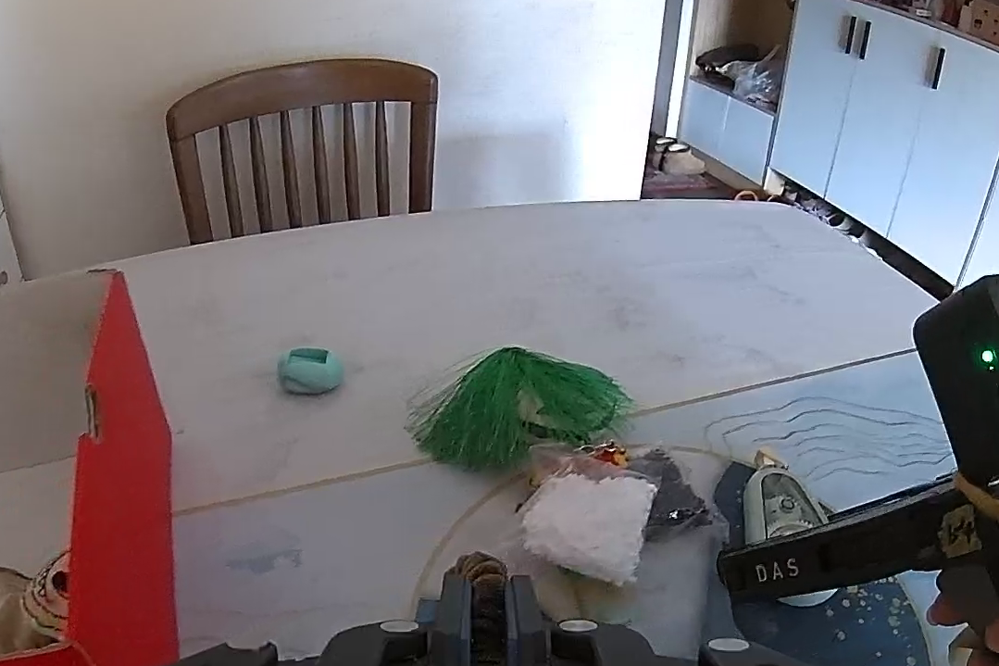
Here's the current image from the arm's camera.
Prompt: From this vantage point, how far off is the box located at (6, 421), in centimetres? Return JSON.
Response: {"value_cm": 32}

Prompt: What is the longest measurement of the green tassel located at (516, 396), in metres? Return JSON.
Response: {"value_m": 0.11}

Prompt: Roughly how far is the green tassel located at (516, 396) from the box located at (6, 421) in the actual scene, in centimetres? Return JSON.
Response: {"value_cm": 28}

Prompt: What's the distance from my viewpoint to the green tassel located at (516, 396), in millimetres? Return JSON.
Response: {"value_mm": 353}

